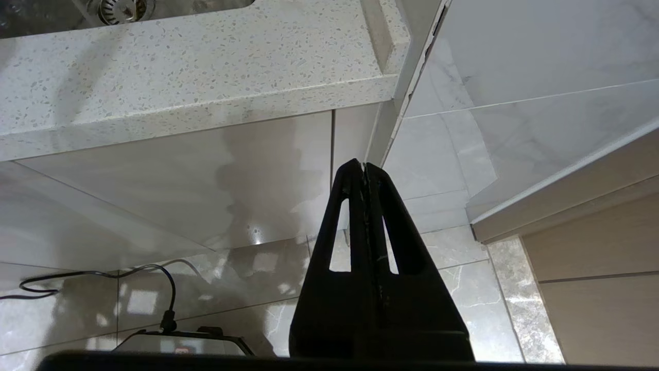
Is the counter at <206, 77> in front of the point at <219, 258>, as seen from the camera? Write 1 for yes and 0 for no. 1
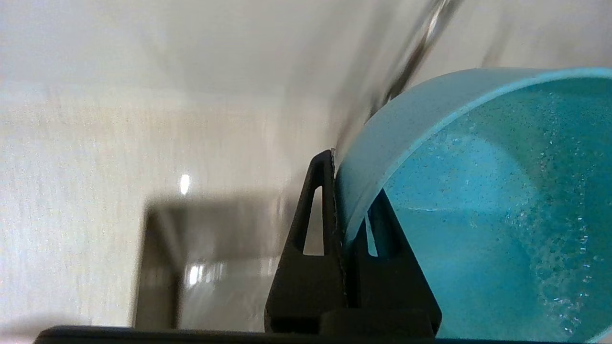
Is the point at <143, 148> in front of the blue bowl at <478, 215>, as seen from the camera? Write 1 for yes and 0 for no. 0
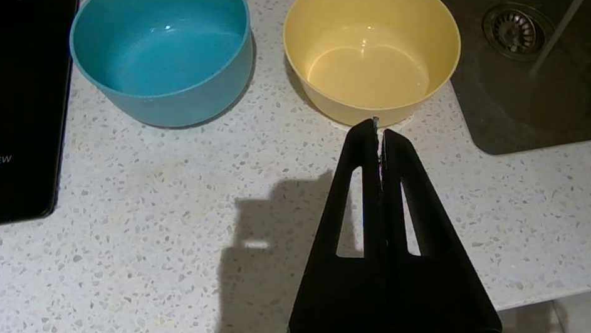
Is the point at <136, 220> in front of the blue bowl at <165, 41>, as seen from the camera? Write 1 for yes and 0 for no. 1
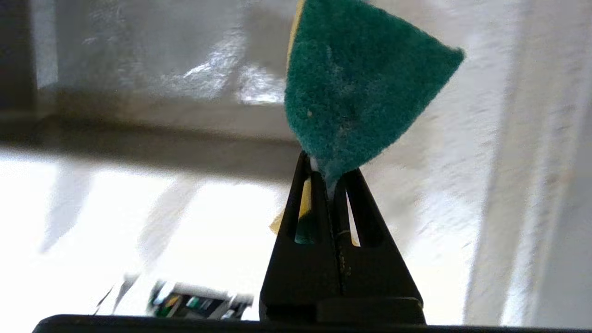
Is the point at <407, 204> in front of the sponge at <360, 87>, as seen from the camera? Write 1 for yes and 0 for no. 0
